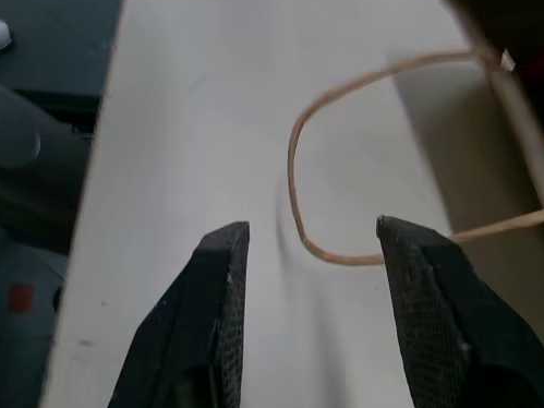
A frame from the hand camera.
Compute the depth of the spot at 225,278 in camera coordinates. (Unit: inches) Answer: Around 2.8 in.
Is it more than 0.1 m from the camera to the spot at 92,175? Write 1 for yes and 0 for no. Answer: 1
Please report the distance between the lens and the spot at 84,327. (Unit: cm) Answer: Around 15.3 cm.
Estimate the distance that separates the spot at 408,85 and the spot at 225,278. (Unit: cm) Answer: Around 20.2 cm.
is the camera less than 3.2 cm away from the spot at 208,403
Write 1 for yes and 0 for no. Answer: 0
